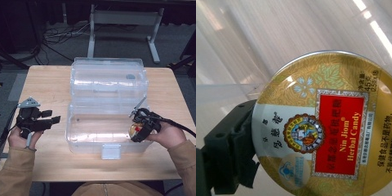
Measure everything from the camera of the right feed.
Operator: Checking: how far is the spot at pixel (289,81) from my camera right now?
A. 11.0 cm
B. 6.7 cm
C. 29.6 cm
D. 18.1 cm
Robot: B. 6.7 cm
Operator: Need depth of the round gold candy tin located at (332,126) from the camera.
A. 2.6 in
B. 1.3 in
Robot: A. 2.6 in
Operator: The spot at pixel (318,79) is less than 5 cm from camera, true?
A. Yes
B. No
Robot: B. No
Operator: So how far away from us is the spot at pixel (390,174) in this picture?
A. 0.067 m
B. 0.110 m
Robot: A. 0.067 m
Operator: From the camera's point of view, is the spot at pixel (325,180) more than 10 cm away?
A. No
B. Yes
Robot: A. No
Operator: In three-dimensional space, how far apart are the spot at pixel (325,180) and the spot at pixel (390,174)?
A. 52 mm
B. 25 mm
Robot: B. 25 mm
